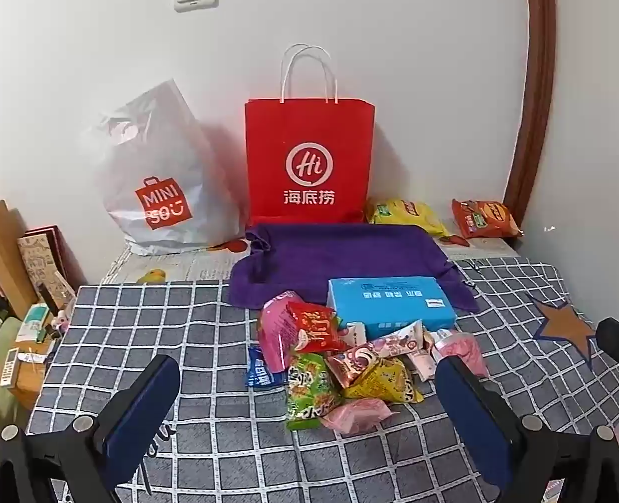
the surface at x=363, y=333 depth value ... 333 millimeters
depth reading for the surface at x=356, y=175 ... 558 millimeters
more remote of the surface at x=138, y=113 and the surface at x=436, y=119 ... the surface at x=436, y=119
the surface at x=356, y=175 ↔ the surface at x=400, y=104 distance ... 213 millimeters
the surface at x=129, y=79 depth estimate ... 483 millimeters
